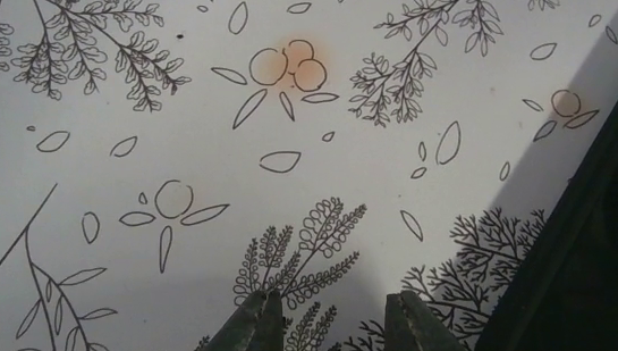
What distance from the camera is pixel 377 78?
0.12m

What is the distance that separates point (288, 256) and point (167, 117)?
4.1 cm

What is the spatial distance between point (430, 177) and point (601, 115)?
4.7cm

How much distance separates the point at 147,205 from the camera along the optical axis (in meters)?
0.11

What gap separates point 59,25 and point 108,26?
0.036ft

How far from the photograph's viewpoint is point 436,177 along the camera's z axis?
110mm

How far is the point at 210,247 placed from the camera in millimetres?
105

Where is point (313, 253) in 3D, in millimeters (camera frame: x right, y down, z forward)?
(1, 16, 105)

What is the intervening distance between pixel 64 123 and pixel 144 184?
0.91 inches

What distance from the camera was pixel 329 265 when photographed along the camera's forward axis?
4.13 inches

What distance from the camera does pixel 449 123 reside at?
113 mm

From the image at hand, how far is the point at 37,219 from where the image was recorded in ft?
0.34

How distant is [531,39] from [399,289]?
0.07m

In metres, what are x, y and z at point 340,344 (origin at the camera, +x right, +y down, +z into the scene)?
(0.007, 0.034, 0.102)

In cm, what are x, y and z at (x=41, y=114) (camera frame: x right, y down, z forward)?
(-5.9, -1.4, 10.9)

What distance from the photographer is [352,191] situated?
10.9cm

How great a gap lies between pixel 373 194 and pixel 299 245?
0.02 meters

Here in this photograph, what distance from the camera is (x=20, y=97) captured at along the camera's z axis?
10.9cm
